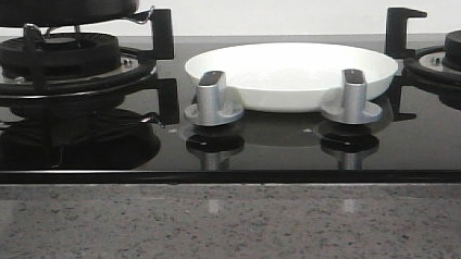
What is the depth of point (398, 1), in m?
0.764
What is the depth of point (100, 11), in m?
0.455
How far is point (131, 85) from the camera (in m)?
0.485
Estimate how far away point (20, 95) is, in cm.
45.1
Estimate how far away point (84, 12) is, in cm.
45.0
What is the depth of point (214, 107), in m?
0.347
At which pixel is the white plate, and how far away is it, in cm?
(296, 82), 27.2 cm
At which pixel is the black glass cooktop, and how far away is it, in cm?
(172, 130), 83.7 cm
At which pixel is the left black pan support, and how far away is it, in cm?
(138, 81), 49.2 cm
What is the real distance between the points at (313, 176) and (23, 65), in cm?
31.9
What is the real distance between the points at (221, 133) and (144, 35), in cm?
48.8
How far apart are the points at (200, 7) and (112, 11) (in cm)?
32.7
